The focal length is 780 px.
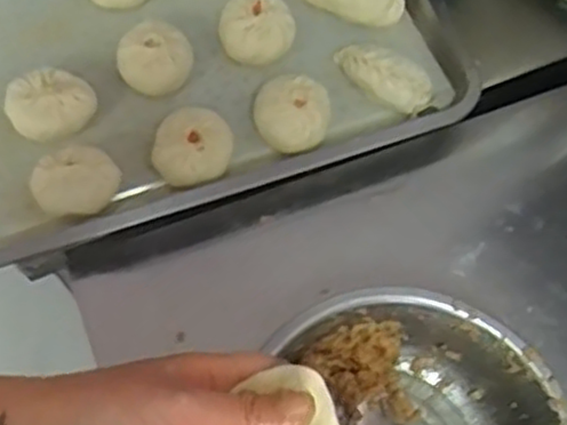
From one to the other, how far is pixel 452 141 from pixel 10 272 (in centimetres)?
39.8

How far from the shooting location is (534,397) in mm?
559

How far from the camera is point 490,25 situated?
776 millimetres

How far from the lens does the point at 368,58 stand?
66.3cm

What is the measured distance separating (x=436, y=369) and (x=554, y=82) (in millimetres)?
292

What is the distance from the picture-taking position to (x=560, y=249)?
0.652 m

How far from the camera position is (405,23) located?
75.1cm

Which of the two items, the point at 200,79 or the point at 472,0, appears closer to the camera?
the point at 200,79

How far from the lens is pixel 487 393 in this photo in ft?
1.934

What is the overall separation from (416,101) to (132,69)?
244 millimetres

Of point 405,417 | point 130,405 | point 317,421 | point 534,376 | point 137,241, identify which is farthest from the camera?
point 137,241

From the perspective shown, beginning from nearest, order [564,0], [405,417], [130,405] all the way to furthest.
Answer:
[130,405] → [405,417] → [564,0]

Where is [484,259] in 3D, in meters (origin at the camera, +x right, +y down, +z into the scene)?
(0.166, 0.039, 0.647)

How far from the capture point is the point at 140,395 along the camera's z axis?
0.344 meters

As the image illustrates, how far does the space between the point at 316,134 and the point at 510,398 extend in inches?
10.09

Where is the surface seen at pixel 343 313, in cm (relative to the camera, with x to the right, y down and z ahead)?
(4.3, 7.2, 55.8)

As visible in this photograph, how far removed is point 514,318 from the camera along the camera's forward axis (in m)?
0.628

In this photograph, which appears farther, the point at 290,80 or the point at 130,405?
the point at 290,80

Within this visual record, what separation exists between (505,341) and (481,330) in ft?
0.057

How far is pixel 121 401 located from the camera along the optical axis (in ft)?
1.121

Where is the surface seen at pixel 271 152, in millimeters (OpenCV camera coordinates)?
(-10, -51, 667)

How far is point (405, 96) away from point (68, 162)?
0.283 m

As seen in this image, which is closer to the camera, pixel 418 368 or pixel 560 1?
pixel 418 368
